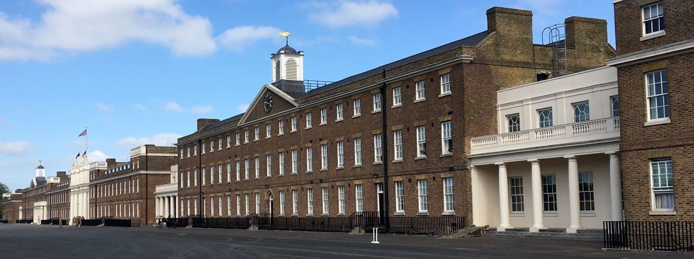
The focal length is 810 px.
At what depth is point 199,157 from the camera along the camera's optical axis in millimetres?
73125

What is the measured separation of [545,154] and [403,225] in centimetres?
1022

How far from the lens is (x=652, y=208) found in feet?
83.8

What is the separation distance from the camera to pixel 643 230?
25203 mm

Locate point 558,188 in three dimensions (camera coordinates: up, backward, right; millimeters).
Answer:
(-2525, -34688, 9092)

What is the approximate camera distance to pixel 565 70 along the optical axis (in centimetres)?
3941

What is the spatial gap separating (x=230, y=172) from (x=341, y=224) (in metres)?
21.7

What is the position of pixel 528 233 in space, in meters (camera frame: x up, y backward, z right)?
(-4.33, -33.66, 7.57)

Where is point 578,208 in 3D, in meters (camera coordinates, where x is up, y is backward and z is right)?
(-3.14, -32.03, 9.20)

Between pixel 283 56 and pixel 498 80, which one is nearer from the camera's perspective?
pixel 498 80

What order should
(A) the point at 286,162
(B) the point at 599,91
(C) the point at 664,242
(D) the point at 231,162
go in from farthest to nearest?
(D) the point at 231,162
(A) the point at 286,162
(B) the point at 599,91
(C) the point at 664,242

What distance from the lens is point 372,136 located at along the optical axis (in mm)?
45125

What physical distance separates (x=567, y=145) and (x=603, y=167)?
6.50 feet

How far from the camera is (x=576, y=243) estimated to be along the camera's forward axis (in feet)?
95.9

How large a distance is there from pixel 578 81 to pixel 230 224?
3642cm

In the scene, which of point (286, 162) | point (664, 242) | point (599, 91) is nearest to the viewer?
point (664, 242)

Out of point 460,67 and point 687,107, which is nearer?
point 687,107

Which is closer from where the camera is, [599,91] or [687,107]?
[687,107]

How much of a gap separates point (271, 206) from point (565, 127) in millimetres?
30846

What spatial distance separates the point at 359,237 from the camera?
3806 centimetres

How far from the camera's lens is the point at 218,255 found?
26484 millimetres

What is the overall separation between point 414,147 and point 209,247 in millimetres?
13371

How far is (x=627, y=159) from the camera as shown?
26.4 m
